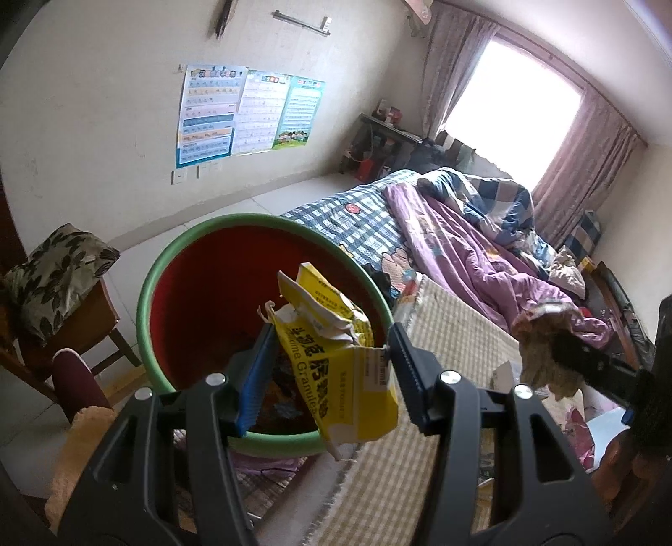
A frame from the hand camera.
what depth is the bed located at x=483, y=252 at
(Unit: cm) 130.9 cm
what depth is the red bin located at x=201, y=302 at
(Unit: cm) 28.5 cm
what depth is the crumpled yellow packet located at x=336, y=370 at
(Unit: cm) 9.8 cm
